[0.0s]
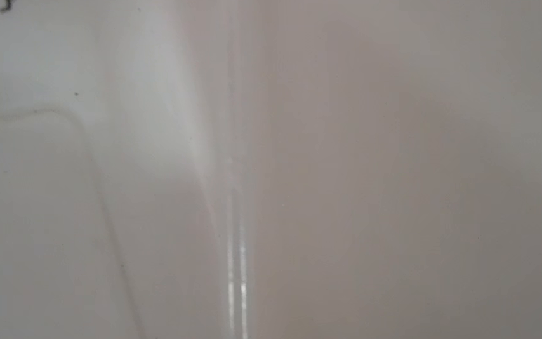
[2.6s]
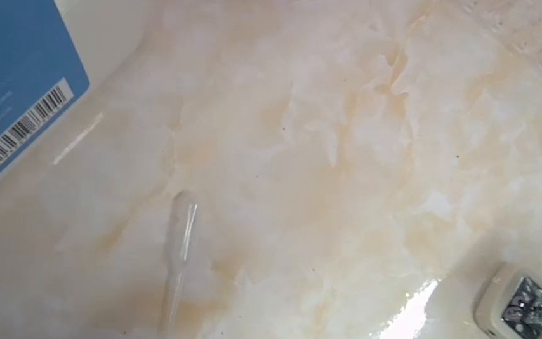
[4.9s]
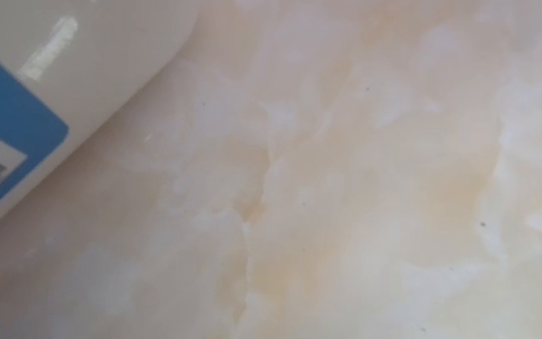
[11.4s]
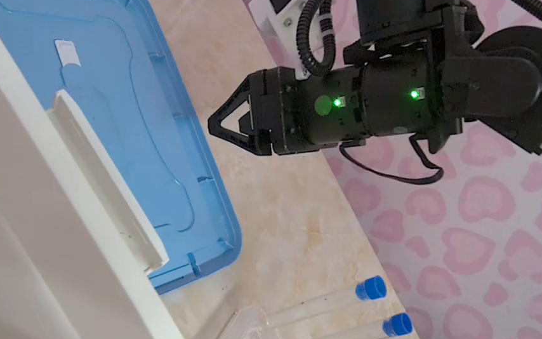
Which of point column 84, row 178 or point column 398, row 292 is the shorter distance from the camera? point column 84, row 178
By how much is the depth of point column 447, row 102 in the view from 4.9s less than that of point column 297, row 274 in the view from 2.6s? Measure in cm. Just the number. 10.0
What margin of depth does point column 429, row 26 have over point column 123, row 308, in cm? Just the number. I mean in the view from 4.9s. 2.3
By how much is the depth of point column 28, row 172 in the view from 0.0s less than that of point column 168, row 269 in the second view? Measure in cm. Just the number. 10.6
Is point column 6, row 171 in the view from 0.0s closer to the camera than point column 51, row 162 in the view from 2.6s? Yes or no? yes
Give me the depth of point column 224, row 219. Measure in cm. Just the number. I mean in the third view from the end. 21.7
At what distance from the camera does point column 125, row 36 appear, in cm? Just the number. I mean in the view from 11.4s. 47.9
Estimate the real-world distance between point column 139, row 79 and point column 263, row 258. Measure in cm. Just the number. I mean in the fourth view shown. 23.2
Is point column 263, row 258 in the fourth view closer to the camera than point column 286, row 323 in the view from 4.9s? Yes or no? no
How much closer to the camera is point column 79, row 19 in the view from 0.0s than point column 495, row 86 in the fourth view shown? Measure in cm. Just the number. 16.5
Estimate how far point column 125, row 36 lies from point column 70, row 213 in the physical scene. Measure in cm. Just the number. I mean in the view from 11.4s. 35.1
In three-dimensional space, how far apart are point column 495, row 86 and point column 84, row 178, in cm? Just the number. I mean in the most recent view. 23.6
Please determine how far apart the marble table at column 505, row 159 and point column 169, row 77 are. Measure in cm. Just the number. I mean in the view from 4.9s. 9.0
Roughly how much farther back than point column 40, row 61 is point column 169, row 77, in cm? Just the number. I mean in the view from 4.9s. 4.6
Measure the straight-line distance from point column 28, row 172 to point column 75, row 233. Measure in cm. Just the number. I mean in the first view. 1.8
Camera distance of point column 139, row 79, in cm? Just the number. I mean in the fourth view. 46.4
